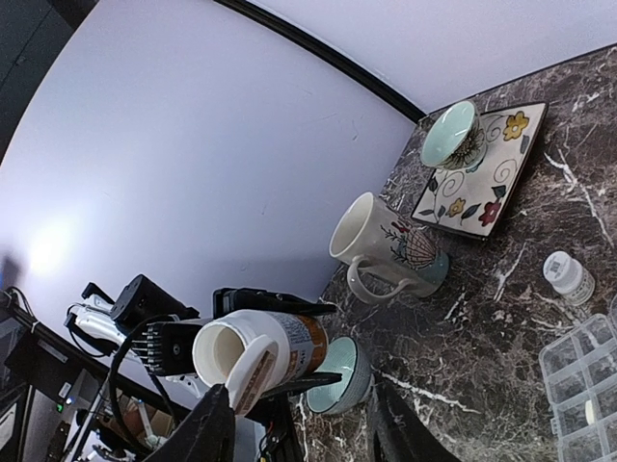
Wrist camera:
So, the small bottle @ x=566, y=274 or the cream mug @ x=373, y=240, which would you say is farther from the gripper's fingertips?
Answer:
The cream mug
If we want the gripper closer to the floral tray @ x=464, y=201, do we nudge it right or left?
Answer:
Right
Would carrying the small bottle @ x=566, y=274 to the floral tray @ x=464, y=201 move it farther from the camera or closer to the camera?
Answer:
Farther
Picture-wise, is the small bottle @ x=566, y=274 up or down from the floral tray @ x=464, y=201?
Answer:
Down
